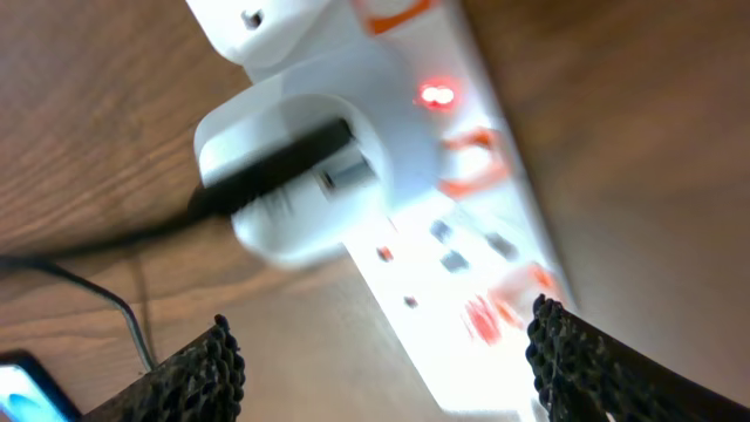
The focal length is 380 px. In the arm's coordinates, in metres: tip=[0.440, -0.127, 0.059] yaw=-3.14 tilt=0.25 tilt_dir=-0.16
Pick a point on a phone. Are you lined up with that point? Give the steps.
Phone: pixel (35, 402)
Spot straight below the gripper: (404, 257)
Offset right in the image: about -0.285 m
Offset up in the image: about -0.183 m
Image right, in the arm's axes = (cos(yaw), sin(yaw)) = (cos(-3.14), sin(-3.14)) = (-1.000, -0.002)
Image up, in the arm's axes = (-sin(yaw), cos(yaw)) = (0.002, -1.000)
Move = offset right * image right + offset up * image up = -0.285 * (-1.000, -0.002) + (-0.183) * (0.002, -1.000) = (0.285, 0.184) m
New position = tip + move = (0.440, -0.127) + (0.285, 0.184) = (0.725, 0.057) m
Distance to move = sqrt(0.285^2 + 0.184^2) = 0.339 m
Lined up (within 0.02 m)? 0.339 >= 0.02, so no
